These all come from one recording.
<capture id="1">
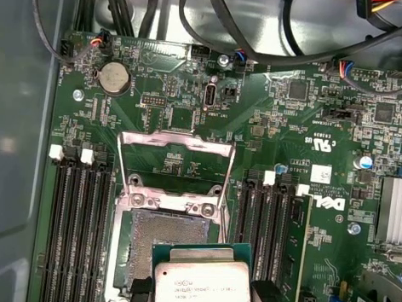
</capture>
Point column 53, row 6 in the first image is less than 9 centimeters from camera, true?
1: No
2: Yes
1: No
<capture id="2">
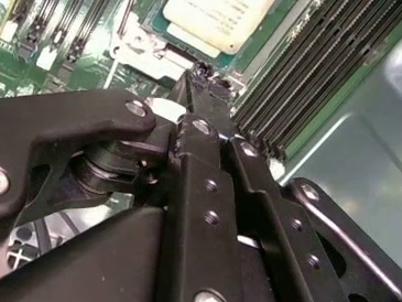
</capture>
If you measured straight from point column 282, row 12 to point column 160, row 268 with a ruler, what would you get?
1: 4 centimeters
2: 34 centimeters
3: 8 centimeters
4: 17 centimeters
4: 17 centimeters
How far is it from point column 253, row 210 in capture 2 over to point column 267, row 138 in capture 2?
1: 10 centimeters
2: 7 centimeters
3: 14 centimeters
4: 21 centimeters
3: 14 centimeters
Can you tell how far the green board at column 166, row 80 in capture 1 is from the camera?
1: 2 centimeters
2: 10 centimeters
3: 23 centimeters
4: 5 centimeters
3: 23 centimeters
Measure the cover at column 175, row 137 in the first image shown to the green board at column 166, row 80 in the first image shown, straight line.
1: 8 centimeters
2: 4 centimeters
2: 4 centimeters
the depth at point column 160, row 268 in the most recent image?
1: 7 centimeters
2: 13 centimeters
1: 7 centimeters
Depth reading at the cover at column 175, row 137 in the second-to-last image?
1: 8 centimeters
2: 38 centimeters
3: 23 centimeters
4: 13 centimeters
3: 23 centimeters
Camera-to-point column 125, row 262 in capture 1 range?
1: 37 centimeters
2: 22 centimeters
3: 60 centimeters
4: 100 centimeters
2: 22 centimeters
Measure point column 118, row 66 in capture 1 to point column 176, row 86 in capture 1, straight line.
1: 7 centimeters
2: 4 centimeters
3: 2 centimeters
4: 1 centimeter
2: 4 centimeters
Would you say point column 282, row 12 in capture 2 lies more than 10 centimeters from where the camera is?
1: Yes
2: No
1: Yes
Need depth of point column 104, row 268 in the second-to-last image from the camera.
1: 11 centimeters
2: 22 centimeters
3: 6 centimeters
2: 22 centimeters
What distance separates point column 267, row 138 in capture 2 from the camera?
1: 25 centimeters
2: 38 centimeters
1: 25 centimeters
